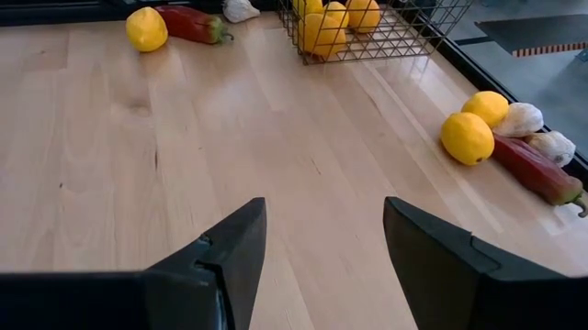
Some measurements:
Question: Which is closest to the camera between the spot at pixel 448,89 and the spot at pixel 485,15?
Answer: spot at pixel 448,89

Question: Distance of the spot at pixel 536,224 from the lens in centimeters? Digits only.
Answer: 32.8

Question: Which has the lower depth value, the spot at pixel 495,43 or the spot at pixel 352,59?
Answer: spot at pixel 352,59

Question: Distance of the spot at pixel 351,116 from the lens in centimeters? Digits only.
Answer: 39.3

Question: What distance is there between the spot at pixel 448,89 and the spot at pixel 495,43 in centimeters? Digits only.
Answer: 255.0

Question: What is the distance between the spot at pixel 536,224 and the spot at pixel 352,59, measured point to point in centimeters? Digits only.
Answer: 32.6

